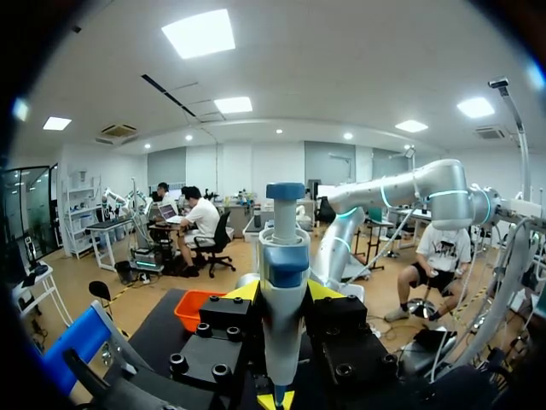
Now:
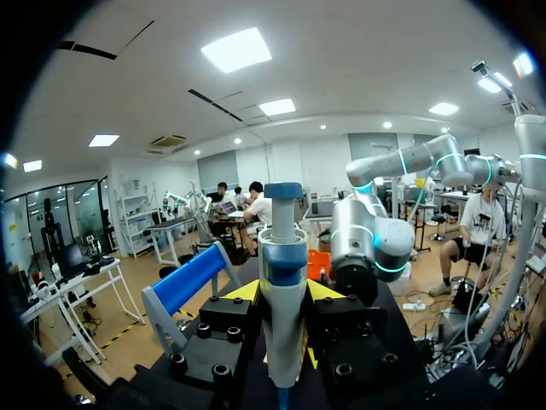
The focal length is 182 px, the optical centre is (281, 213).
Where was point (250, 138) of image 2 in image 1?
[202, 136]
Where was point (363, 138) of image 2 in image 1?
[320, 147]
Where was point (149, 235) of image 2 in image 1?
[90, 235]
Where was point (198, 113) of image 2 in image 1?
[150, 102]
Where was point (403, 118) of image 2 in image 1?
[367, 131]
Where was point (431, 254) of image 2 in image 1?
[385, 272]
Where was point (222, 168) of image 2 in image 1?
[171, 166]
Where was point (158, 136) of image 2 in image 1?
[109, 124]
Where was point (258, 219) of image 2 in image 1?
[196, 227]
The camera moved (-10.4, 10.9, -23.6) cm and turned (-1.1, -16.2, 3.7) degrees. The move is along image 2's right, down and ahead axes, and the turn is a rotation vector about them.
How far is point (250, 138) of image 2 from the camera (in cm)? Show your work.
Same point in image 1: (202, 136)
Lens distortion: too large to triangulate
Depth by eye ~ 470.3 cm
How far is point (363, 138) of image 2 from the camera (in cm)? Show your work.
Same point in image 1: (320, 147)
Lens distortion: too large to triangulate
Depth by eye ~ 491.6 cm
